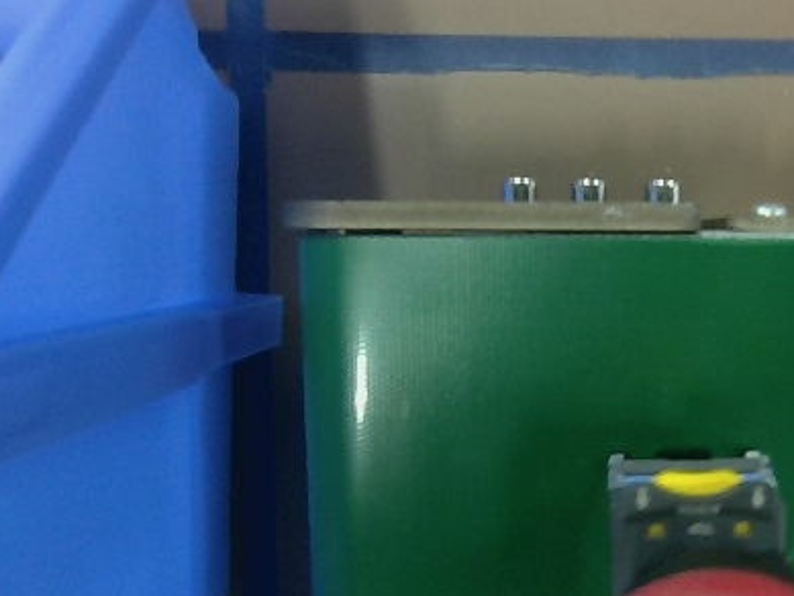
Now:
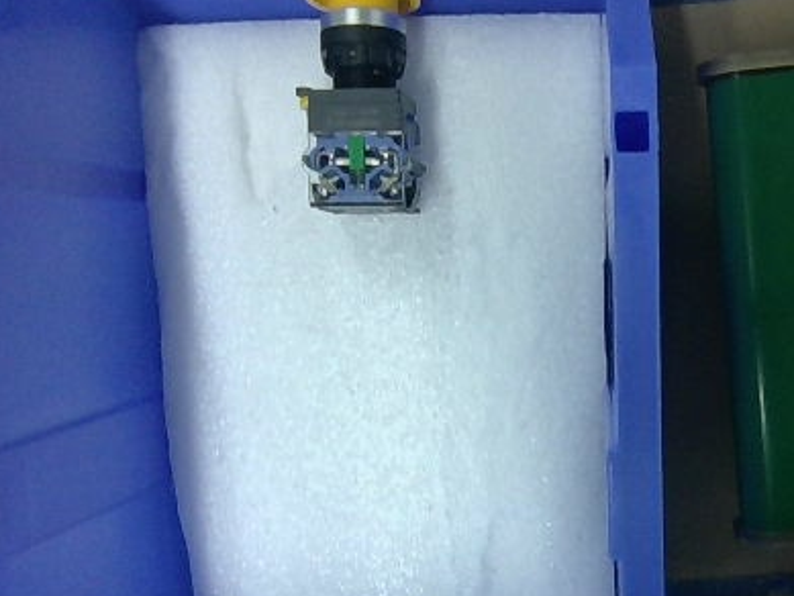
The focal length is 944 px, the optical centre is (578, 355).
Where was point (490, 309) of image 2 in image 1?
hidden
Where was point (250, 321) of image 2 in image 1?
out of view
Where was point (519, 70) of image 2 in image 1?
hidden
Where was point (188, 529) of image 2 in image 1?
out of view
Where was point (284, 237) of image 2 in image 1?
out of view
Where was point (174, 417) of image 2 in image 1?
out of view
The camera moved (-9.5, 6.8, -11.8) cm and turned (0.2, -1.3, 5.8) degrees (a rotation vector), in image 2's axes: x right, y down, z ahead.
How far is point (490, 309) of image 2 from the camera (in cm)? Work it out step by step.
In image 1: hidden, so can't triangulate
Depth by eye ≈ 35.1 cm
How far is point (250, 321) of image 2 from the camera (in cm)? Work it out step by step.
In image 1: out of view, so can't triangulate
Depth by eye ≈ 35.7 cm
